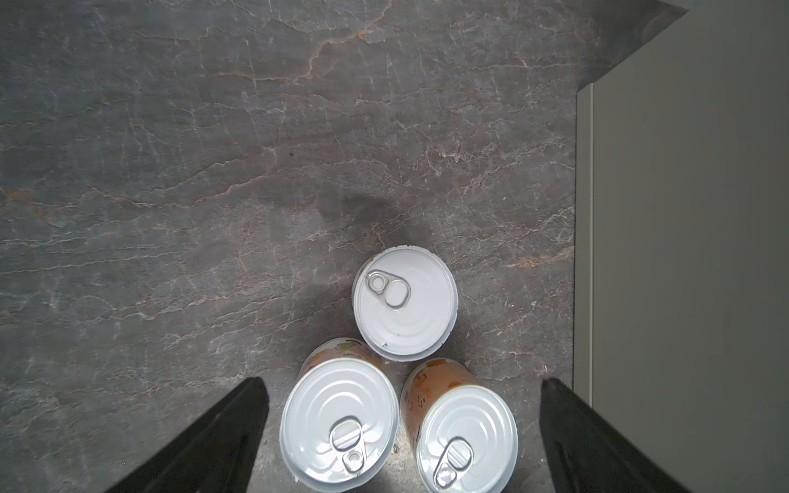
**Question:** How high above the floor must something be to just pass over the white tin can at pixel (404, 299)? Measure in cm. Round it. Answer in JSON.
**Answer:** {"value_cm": 6}

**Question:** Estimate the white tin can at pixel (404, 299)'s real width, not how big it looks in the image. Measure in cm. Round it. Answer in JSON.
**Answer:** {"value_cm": 8}

